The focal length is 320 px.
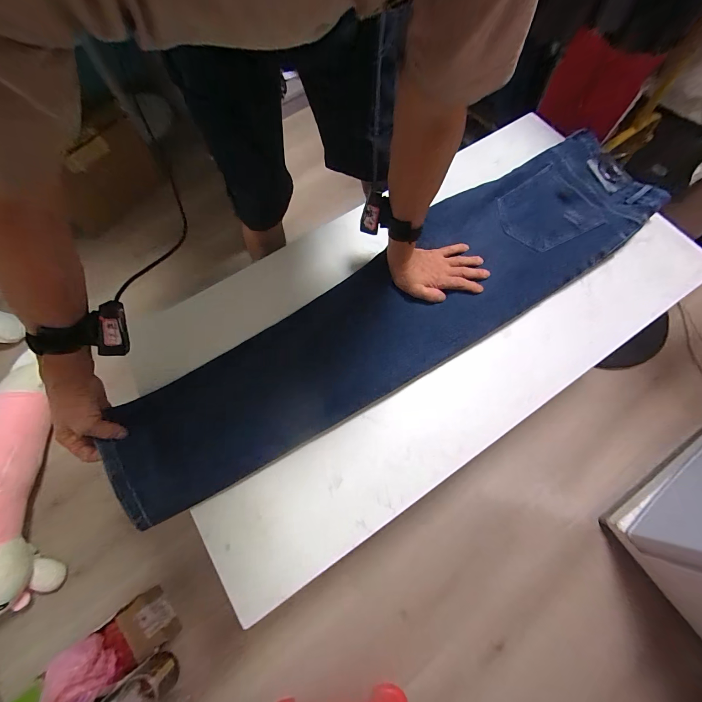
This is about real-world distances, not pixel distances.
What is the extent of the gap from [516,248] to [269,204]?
49.2 cm

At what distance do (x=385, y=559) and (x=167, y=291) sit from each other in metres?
1.020

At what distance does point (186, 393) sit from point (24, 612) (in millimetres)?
847

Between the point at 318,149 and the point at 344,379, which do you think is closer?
the point at 344,379

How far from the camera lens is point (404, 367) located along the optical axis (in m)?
0.531

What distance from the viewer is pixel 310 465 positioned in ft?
1.633

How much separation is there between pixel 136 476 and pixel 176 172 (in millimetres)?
930

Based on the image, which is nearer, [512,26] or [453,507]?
[512,26]

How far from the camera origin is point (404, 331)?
0.551 metres

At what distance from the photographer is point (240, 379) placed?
547 mm

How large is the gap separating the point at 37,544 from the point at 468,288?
128.3 cm

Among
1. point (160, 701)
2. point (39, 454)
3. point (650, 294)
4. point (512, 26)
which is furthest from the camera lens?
point (39, 454)

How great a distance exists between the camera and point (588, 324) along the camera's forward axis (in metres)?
0.563

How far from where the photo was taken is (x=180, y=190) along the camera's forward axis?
995mm

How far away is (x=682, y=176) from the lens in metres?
0.884

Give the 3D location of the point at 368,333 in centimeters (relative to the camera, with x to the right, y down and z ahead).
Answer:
(3.1, -3.1, 55.7)

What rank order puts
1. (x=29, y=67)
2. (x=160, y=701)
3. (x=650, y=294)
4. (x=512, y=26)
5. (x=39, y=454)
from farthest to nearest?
(x=39, y=454) > (x=160, y=701) > (x=650, y=294) > (x=512, y=26) > (x=29, y=67)

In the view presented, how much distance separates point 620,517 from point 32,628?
1.484 metres

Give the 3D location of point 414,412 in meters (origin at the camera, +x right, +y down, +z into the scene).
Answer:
(0.101, 0.099, 0.510)

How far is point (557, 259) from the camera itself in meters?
0.595

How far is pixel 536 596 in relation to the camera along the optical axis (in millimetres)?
771

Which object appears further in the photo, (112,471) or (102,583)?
(102,583)

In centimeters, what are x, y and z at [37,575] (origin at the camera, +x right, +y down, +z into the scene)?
(-80.7, 57.7, 82.1)
